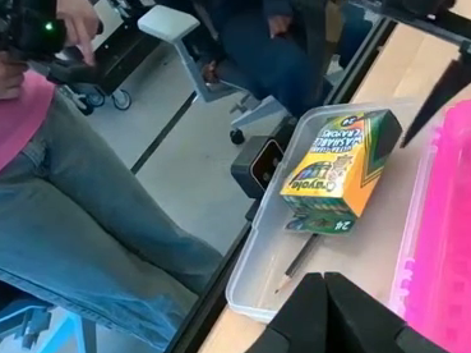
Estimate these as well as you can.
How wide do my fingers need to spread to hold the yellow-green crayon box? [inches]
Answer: 2.5 inches
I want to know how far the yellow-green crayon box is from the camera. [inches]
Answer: 12.4 inches
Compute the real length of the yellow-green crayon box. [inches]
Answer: 4.4 inches
